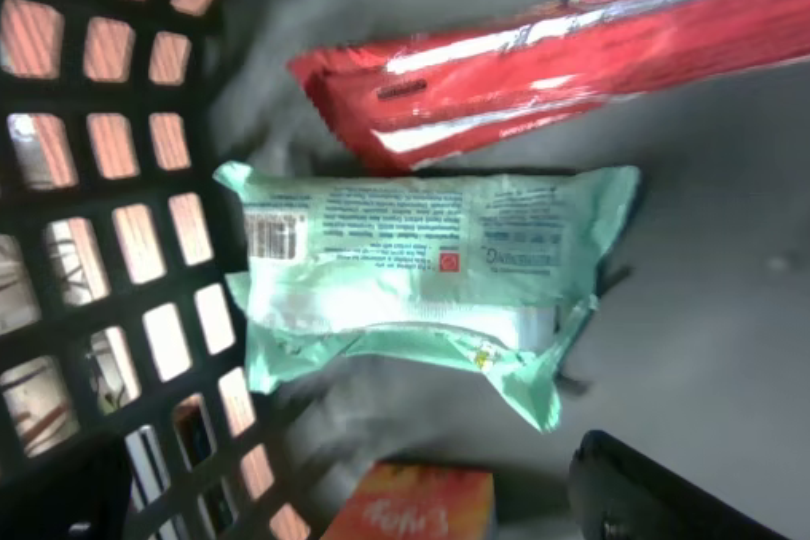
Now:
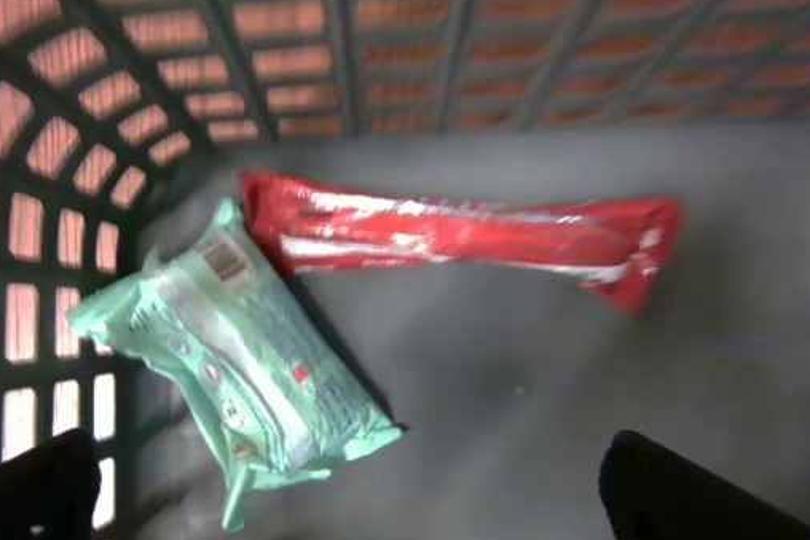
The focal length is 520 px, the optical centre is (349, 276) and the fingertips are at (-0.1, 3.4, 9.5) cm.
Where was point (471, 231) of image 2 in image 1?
[675, 34]
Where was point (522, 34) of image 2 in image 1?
out of view
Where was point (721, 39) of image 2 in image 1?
out of view
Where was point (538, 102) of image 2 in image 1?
out of view
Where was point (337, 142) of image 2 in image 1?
out of view
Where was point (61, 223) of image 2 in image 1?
[93, 134]
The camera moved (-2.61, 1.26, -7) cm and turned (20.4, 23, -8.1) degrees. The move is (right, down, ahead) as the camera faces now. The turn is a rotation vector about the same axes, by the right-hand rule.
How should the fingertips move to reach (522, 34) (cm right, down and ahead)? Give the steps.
Same point in image 1: out of view, so can't triangulate
Estimated depth: about 16.2 cm
Right of the camera = (x - centre x) * depth / focal length = (522 - 349) * 16.2 / 520 = 5.4 cm
Down from the camera = (y - centre y) * depth / focal length = (34 - 276) * 16.2 / 520 = -7.5 cm
Offset = (right, down, depth) - fingertips = (5.4, -7.5, 16.2) - (-0.1, 3.4, 9.5) = (5.5, -10.9, 6.7) cm
Would closing now pinch that exact spot? no
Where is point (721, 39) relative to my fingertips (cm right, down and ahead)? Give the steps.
Same point in image 1: out of view, so can't triangulate
Estimated depth: about 16.7 cm
Right of the camera: about 12.1 cm
Down from the camera: about -7.7 cm
Offset = (right, down, depth) - fingertips = (12.1, -7.7, 16.7) - (-0.1, 3.4, 9.5) = (12.2, -11.1, 7.2) cm
Would closing now pinch that exact spot? no
